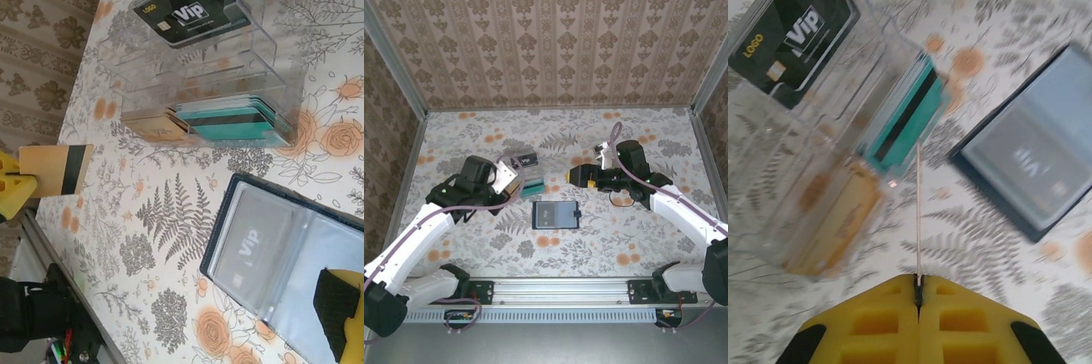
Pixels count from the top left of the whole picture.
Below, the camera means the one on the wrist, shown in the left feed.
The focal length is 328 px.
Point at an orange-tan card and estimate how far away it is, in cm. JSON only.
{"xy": [55, 182], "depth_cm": 27.4}
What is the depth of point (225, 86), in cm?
33.7
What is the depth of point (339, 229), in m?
0.224
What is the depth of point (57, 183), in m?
0.275
